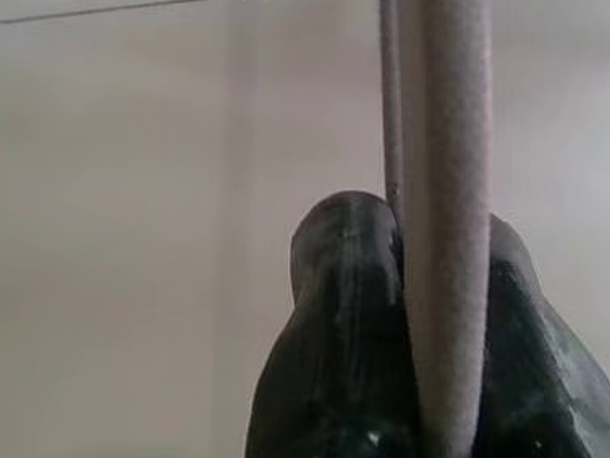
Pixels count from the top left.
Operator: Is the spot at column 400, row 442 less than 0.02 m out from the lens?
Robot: no
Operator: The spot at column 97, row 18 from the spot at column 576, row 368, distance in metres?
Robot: My estimate is 0.796 m.
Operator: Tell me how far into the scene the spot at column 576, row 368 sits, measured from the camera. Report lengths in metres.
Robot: Approximately 0.062 m.
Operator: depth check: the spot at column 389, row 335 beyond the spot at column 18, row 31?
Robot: no
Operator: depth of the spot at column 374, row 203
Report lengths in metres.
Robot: Estimated at 0.086 m.
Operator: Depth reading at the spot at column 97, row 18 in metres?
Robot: Somewhere near 0.763 m.
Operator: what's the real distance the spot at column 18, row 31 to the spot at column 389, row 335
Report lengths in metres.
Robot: Looks like 0.838 m.
